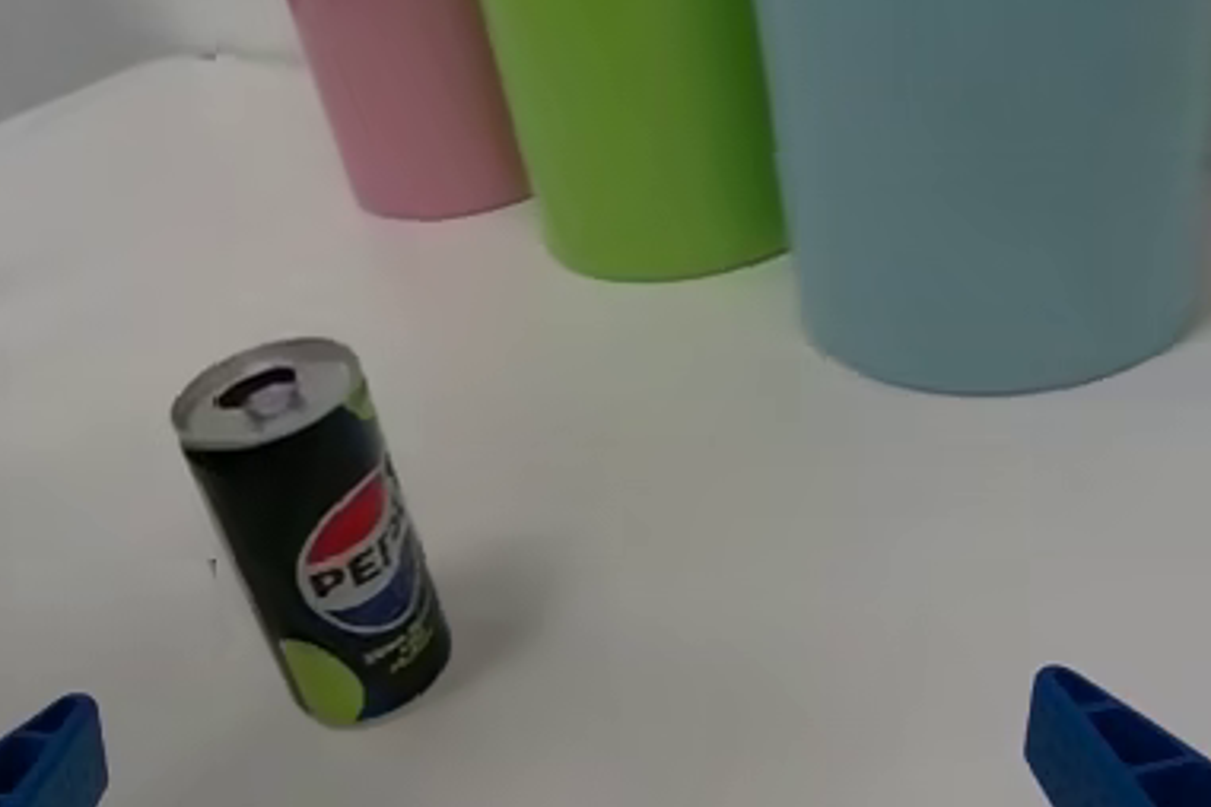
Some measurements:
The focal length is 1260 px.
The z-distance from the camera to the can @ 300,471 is 0.32 metres.
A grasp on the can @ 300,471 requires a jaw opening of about 0.05 metres.
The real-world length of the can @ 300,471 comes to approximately 0.11 metres.
